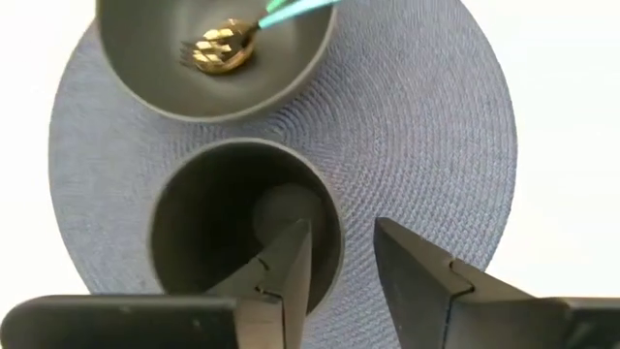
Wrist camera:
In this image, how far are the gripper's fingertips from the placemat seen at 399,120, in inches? Around 6.4 inches
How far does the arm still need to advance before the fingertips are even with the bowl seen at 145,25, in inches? Around 5.9 inches
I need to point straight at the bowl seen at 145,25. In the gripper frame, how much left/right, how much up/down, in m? Left 0.128 meters, then up 0.079 meters
